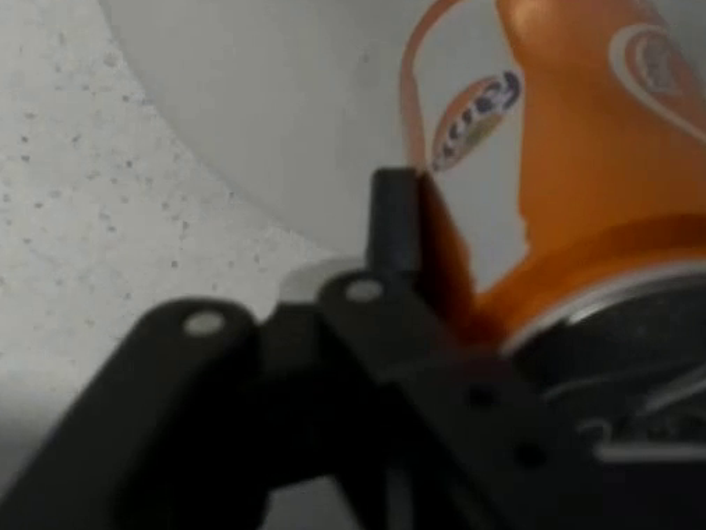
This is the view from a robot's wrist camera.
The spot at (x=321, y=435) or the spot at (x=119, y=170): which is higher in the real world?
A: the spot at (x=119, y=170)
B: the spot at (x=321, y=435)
B

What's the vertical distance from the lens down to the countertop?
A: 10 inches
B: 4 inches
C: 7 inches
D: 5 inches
A

